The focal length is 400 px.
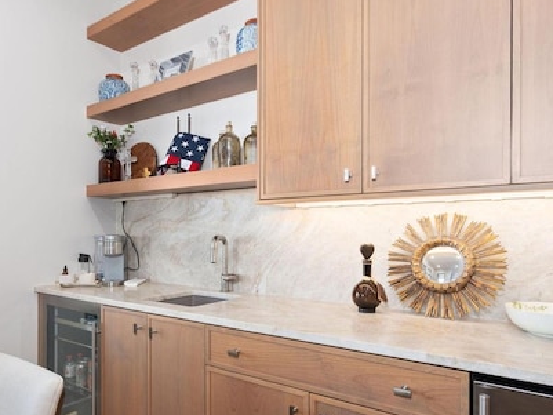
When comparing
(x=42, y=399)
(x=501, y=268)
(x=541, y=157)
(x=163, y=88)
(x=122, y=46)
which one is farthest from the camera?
(x=122, y=46)

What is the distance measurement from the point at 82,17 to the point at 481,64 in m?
2.60

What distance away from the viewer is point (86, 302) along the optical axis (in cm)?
209

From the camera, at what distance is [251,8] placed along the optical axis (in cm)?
245

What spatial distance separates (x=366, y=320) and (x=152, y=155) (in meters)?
1.90

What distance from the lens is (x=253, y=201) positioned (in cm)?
232

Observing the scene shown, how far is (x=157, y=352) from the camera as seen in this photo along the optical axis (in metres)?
1.75

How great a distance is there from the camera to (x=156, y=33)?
9.34ft

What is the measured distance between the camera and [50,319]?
231 cm

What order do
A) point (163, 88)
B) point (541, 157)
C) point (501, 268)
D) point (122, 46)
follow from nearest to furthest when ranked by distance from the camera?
1. point (541, 157)
2. point (501, 268)
3. point (163, 88)
4. point (122, 46)

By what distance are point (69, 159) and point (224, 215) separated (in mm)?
1183

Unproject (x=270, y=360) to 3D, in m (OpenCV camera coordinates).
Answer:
(-0.02, 0.57, 1.45)

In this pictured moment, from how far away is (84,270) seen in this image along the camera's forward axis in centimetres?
263

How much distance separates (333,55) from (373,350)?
1.19 m

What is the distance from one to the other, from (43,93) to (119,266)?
124cm

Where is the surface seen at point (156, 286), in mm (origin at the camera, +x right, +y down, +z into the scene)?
(-802, 524, 2550)

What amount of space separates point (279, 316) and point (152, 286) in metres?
1.23

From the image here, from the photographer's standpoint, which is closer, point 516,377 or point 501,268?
point 516,377

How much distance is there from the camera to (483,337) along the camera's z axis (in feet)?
4.53

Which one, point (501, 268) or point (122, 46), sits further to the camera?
point (122, 46)

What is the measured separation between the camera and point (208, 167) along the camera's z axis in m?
2.53

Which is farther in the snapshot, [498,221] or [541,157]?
[498,221]

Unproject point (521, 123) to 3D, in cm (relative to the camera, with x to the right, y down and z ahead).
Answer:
(78, -26, 140)
